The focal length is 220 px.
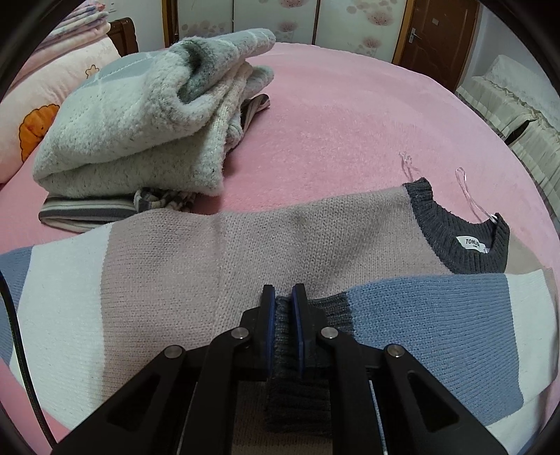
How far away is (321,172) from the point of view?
17.7 centimetres

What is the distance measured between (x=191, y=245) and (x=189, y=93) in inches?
3.57

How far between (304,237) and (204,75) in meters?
0.12

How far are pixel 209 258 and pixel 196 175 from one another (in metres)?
0.05

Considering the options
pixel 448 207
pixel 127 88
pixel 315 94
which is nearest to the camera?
pixel 127 88

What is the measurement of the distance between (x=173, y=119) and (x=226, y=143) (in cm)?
5.9

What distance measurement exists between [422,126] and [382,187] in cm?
23.1

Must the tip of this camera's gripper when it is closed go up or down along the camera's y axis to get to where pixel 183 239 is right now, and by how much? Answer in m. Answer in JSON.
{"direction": "up", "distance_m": 0.034}

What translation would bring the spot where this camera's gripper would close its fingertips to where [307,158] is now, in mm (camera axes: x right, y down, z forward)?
(26, -107, 57)

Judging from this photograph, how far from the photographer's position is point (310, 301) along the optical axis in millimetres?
107

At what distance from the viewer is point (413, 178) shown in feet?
0.59

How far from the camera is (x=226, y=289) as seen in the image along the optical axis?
10.7 cm

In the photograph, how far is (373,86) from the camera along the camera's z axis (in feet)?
1.22

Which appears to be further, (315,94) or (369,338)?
(315,94)

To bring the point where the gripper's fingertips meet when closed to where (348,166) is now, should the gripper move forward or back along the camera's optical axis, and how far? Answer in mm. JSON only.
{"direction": "forward", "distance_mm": 53}

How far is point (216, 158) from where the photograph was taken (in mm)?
121

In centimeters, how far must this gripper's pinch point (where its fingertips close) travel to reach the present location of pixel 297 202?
6.7

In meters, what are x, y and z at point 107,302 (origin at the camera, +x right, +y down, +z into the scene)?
(-0.101, 0.038, 0.092)

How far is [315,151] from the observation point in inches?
7.62

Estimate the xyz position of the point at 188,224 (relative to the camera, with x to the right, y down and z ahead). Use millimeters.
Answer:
(-55, -8, 124)

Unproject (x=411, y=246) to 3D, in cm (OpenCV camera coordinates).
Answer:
(8.8, 0.6, 12.4)

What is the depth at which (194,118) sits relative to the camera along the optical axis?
0.10 m

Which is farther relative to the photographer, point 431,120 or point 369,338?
point 431,120

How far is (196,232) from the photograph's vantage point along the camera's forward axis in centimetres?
12.3

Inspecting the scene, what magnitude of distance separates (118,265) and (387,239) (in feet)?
0.56

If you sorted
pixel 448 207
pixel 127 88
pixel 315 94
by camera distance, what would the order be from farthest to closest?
pixel 315 94 > pixel 448 207 > pixel 127 88

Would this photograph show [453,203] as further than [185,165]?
Yes
